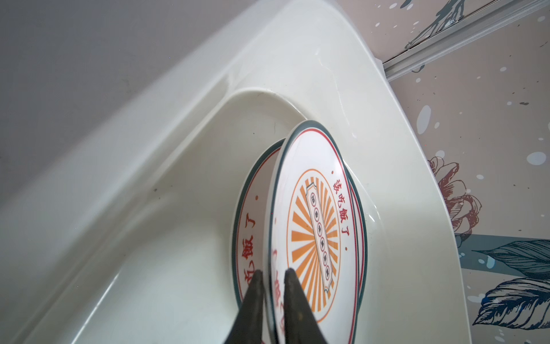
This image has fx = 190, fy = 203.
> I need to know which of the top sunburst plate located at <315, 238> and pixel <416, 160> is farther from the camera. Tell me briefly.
Farther: pixel <416, 160>
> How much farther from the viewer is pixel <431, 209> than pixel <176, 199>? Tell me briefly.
122 mm.
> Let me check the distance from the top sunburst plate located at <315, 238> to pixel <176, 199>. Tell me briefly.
Close to 109 mm.
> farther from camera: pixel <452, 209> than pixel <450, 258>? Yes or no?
Yes
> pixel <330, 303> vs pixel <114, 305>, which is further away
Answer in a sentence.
That's pixel <330, 303>.
